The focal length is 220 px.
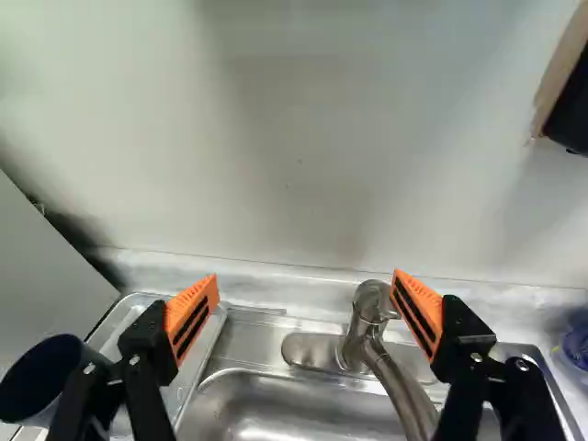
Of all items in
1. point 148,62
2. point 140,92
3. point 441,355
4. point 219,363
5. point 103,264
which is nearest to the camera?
point 441,355

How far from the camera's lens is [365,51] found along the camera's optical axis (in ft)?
0.639

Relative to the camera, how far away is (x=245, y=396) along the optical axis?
372 mm

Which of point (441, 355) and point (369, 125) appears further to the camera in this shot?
point (369, 125)

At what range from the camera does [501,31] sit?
17.1 centimetres

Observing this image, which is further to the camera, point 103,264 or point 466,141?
point 103,264

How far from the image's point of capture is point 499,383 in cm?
9.8

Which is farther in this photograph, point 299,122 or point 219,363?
point 219,363

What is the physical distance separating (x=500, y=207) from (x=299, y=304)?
35.5 cm

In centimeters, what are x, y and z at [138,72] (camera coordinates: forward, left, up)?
(23.2, 17.7, 17.1)

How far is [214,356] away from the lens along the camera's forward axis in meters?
0.385

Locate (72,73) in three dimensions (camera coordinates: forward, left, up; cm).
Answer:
(24.1, 26.5, 18.0)

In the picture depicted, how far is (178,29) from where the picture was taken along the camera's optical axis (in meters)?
0.203

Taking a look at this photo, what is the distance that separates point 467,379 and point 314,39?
26.3cm

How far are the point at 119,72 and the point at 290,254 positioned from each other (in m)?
0.326

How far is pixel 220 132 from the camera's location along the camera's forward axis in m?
0.264

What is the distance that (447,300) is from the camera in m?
0.126

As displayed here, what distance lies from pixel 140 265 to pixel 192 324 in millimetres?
397

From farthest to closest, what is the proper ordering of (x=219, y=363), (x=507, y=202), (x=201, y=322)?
(x=219, y=363) > (x=507, y=202) > (x=201, y=322)

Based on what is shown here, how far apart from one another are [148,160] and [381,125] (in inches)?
12.18

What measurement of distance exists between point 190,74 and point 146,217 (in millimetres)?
262

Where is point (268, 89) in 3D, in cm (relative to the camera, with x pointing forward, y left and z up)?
(22.7, 3.4, 14.5)

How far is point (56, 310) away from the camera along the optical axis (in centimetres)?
33.5
